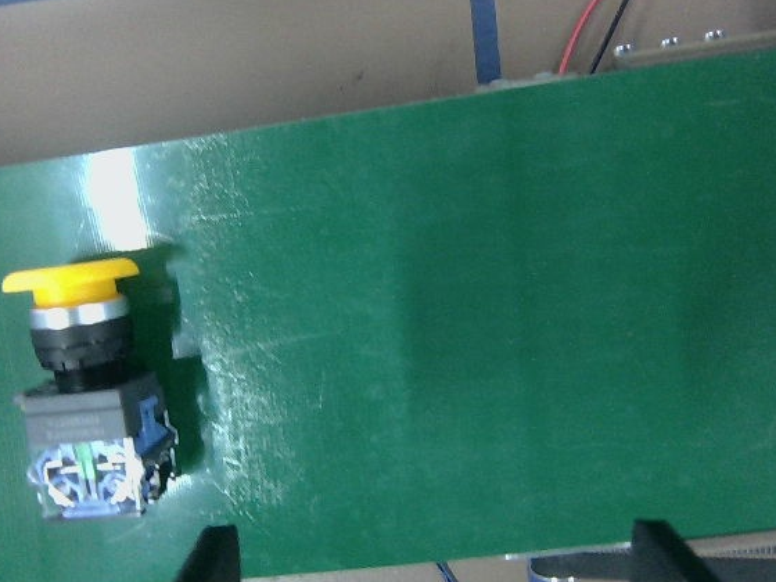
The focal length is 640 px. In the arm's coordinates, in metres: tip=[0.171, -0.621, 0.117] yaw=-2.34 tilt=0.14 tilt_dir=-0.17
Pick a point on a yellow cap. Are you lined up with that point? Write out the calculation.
Yellow cap: at (71, 284)
Spot straight below the gripper: (433, 477)
Gap right in the picture ~ -0.111 m
Gap up in the picture ~ 0.067 m
Picture right, in the arm's axes = (cos(yaw), sin(yaw)) = (cos(-2.34), sin(-2.34)) = (-0.696, -0.718)
Picture up, in the arm's axes = (-sin(yaw), cos(yaw)) = (0.718, -0.696)
Move = gap right * picture right + gap up * picture up = -0.111 * (-0.696, -0.718) + 0.067 * (0.718, -0.696) = (0.125, 0.033) m
Goal = tip + move = (0.171, -0.621) + (0.125, 0.033) = (0.296, -0.588) m
Distance to move = sqrt(0.125**2 + 0.033**2) = 0.129 m
Lined up (within 0.02 m)? 0.129 >= 0.02, so no
